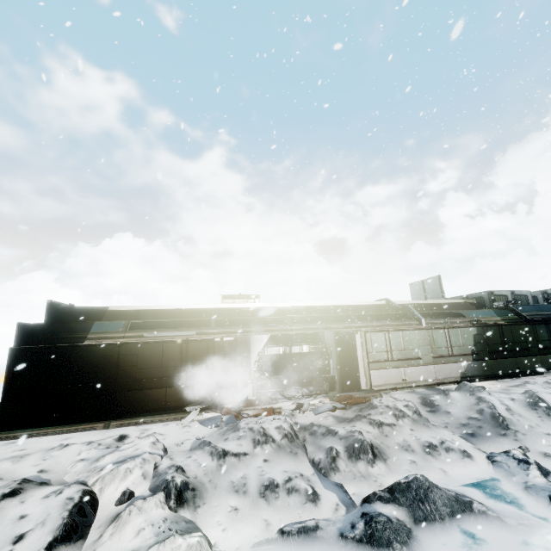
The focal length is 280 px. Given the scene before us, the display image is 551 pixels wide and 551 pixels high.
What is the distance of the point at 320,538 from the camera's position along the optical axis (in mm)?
5152

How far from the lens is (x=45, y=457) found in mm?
7207

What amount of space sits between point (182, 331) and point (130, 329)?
7.12m

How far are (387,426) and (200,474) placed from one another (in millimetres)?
5737

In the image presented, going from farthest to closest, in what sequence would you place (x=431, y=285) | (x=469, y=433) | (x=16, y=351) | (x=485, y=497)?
(x=431, y=285), (x=16, y=351), (x=469, y=433), (x=485, y=497)

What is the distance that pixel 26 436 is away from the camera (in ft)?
29.2

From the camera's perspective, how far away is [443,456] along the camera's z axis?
7.68 m

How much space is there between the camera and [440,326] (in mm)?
14484

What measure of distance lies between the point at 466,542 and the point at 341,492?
2.38 m

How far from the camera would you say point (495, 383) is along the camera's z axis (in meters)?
13.9

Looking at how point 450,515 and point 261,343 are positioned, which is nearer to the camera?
point 450,515

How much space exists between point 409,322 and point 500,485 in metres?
8.49

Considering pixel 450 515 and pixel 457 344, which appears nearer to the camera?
pixel 450 515

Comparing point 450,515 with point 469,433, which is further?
point 469,433

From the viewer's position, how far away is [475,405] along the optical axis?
1023cm

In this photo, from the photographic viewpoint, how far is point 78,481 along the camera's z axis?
243 inches

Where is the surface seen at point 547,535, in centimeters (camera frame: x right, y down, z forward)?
(503, 480, 510)

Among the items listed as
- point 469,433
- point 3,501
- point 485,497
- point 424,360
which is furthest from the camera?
point 424,360

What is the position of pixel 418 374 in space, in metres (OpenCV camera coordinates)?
(7.06, 4.85, 13.56)

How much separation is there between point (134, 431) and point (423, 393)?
39.0ft

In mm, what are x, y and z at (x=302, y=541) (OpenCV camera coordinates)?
(504, 4937, 5121)

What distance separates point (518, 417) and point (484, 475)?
12.4 ft

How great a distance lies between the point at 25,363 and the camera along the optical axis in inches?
392
